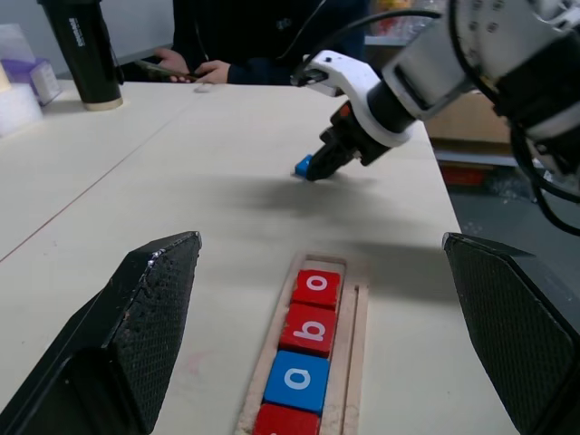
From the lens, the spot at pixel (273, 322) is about 24.5cm away.
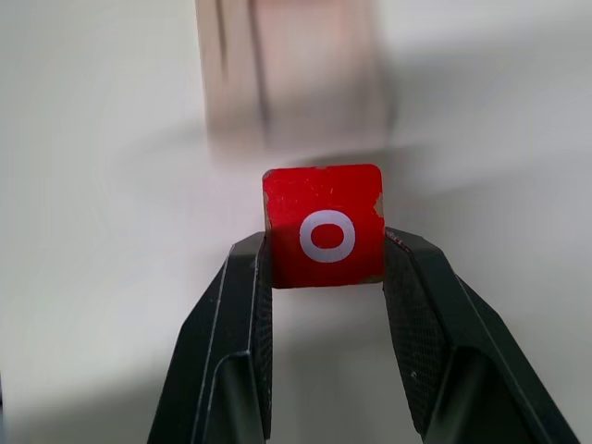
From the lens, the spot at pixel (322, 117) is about 15.0cm away.
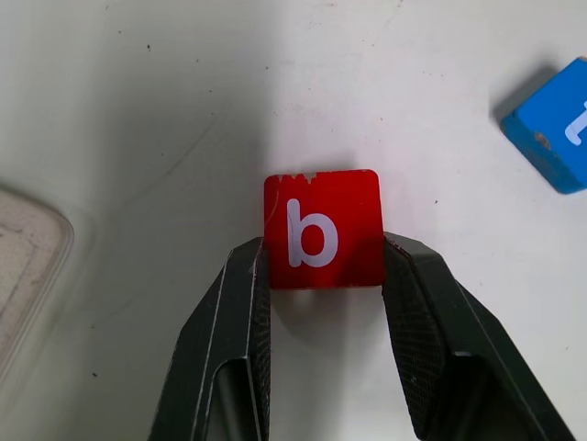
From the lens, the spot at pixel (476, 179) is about 12.3cm away.
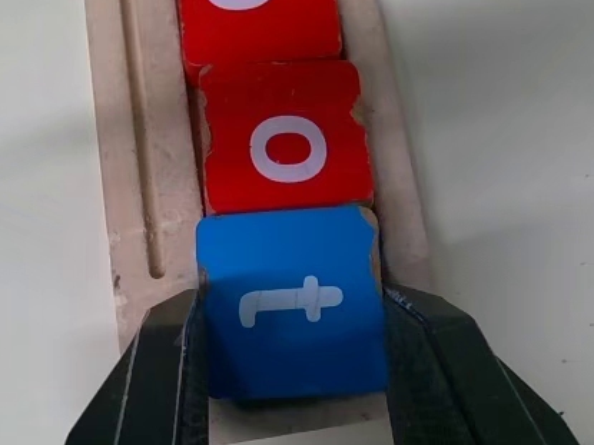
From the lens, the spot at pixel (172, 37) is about 12.6cm away.
